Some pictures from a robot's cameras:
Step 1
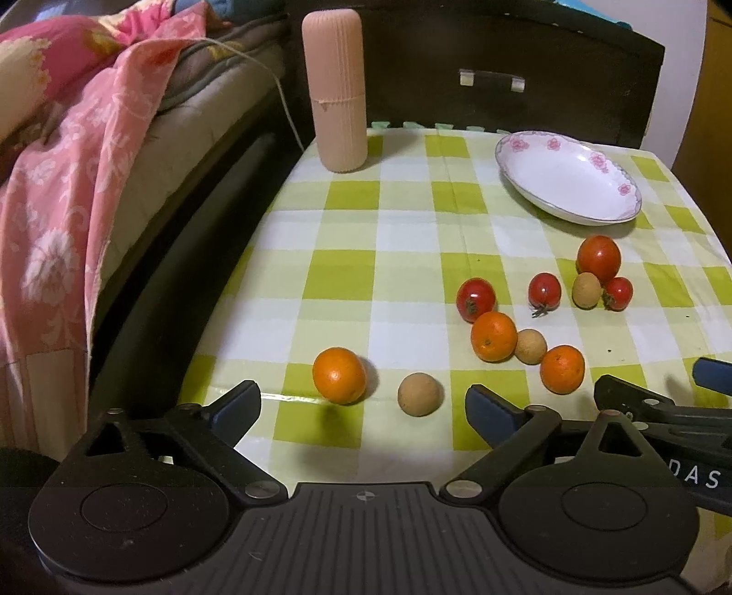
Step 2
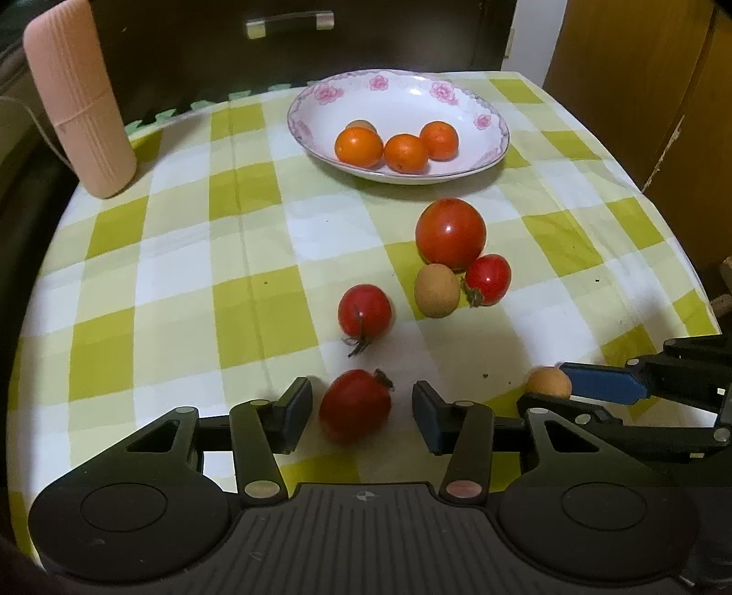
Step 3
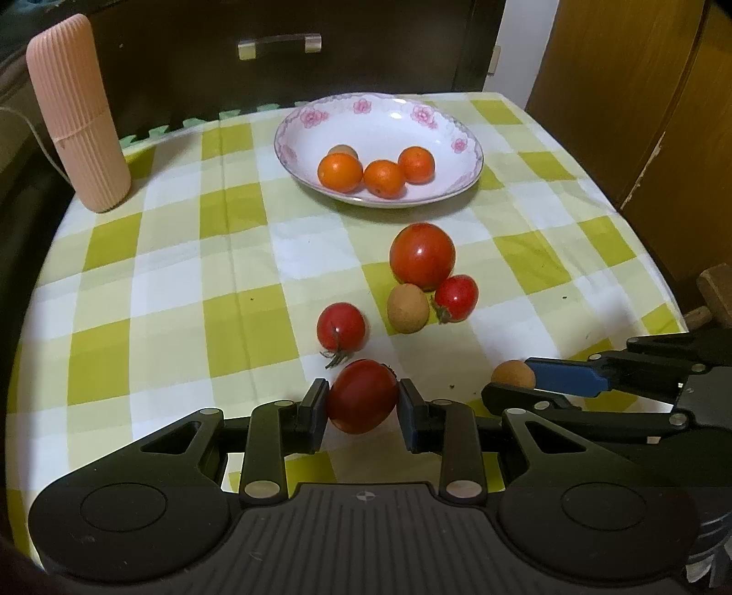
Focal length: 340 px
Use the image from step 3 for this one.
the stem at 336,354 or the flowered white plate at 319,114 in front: the stem
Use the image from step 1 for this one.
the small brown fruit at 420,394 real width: 0.028m
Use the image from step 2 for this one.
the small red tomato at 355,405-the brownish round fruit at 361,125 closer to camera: the small red tomato
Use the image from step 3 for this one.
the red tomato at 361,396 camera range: 0.142m
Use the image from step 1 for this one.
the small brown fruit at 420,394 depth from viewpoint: 0.199m
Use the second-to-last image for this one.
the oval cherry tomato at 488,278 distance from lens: 0.187m
